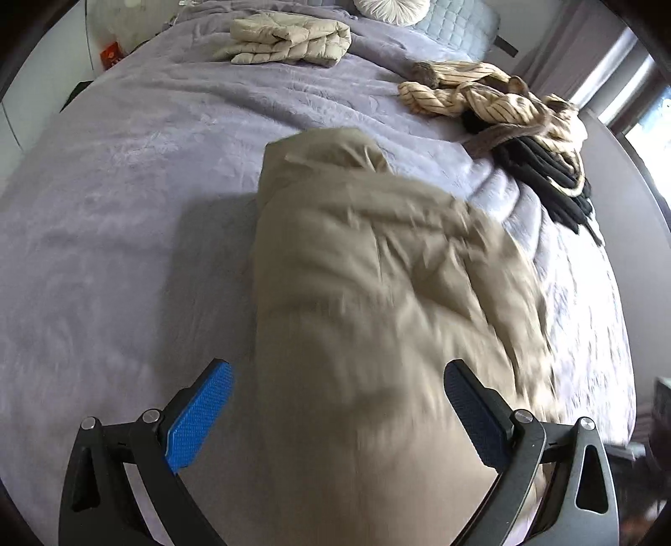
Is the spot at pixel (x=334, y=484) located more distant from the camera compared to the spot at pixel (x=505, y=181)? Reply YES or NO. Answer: NO
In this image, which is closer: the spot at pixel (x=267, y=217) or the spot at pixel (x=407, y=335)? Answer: Looks like the spot at pixel (x=407, y=335).
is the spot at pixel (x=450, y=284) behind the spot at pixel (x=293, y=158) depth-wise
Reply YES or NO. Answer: NO
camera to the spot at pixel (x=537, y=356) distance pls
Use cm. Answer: Roughly 14.1 centimeters from the viewpoint.
